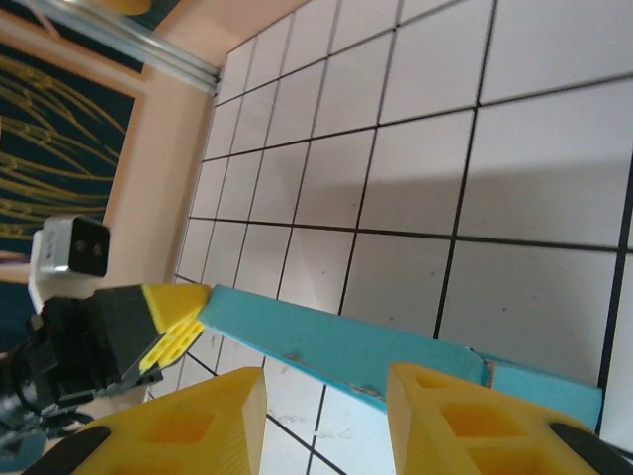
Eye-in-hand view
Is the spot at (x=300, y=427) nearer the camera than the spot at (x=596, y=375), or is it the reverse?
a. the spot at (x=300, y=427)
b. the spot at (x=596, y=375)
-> b
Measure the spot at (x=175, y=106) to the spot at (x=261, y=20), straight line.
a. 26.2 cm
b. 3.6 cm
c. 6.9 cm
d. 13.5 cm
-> a
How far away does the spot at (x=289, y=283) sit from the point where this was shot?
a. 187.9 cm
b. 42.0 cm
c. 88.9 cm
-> b
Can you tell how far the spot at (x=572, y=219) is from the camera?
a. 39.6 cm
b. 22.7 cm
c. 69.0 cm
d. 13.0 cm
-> b
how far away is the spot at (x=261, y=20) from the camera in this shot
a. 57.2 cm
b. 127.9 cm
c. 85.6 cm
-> a
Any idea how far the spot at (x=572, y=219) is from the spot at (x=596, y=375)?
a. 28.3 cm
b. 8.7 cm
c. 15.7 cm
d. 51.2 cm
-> b
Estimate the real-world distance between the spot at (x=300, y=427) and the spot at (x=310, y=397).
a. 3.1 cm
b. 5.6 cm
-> a
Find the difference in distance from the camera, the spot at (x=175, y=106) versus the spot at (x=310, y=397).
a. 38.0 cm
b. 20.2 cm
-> a
